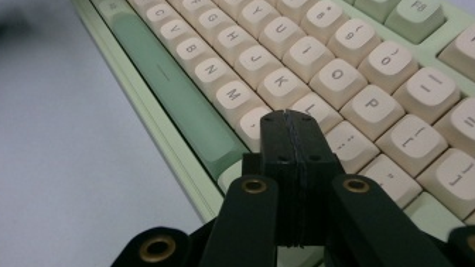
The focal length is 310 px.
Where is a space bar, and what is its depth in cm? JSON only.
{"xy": [215, 144], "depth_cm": 12.4}
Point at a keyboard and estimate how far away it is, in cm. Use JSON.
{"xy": [242, 31], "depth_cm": 15.2}
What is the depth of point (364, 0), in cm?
14.3
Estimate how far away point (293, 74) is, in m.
0.13
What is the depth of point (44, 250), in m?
0.14
